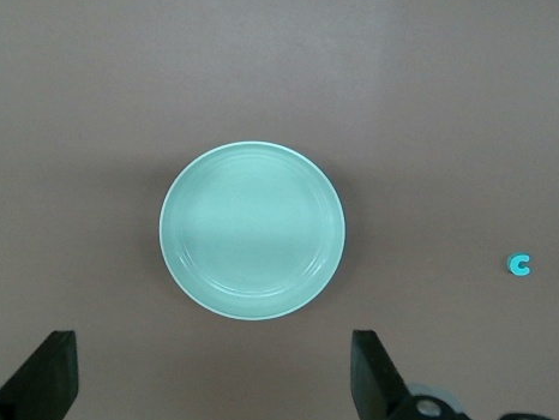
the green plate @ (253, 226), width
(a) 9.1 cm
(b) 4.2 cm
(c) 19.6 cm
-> (c)
